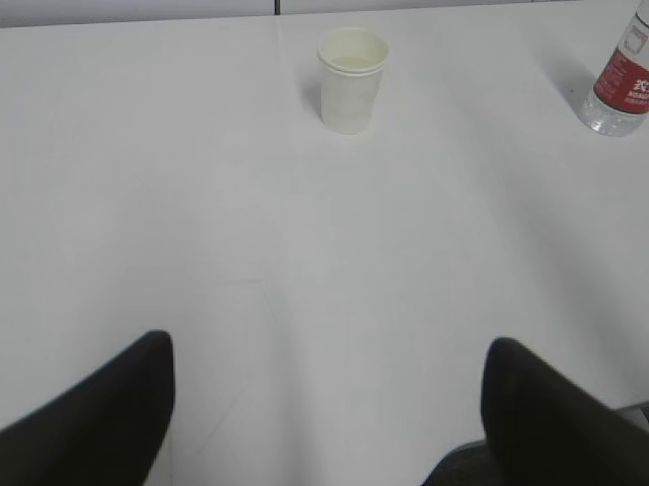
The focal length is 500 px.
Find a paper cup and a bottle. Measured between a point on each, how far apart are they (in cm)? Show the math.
Paper cup: at (352, 55), depth ≈ 51.9 cm
Bottle: at (616, 105), depth ≈ 51.6 cm
Gap across the image ≈ 27.5 cm
Depth gap = 51.9 - 51.6 = 0.3 cm
Total distance = sqrt(gap across the image^2 + depth gap^2) = sqrt(27.5^2 + 0.3^2) = 27.5 cm
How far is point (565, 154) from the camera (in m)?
0.524
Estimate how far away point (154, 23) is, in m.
0.648
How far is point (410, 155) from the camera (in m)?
0.512
